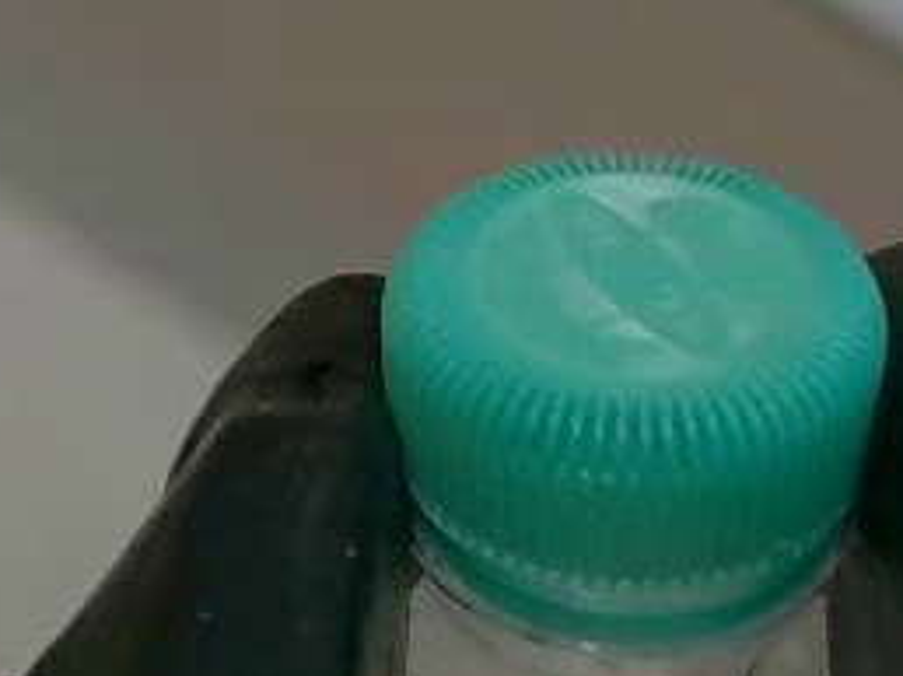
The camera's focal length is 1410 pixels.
From the lens, the ribbed teal cap is about 8 cm away.
The width of the ribbed teal cap is 3 cm.
